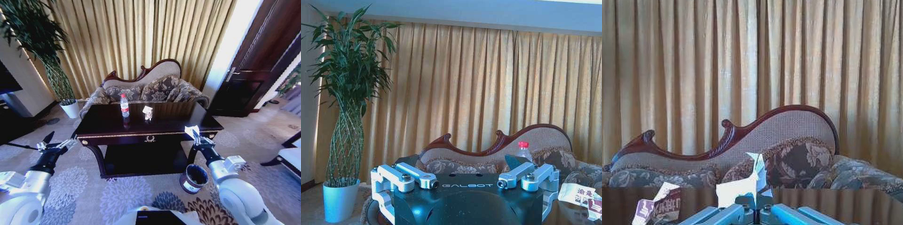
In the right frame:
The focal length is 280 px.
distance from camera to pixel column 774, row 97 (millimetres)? 2557 millimetres
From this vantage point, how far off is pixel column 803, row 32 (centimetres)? 259.5 centimetres
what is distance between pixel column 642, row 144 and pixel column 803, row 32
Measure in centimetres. 169.5 centimetres
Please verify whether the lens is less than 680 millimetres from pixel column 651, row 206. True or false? true
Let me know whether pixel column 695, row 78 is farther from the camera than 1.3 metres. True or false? true
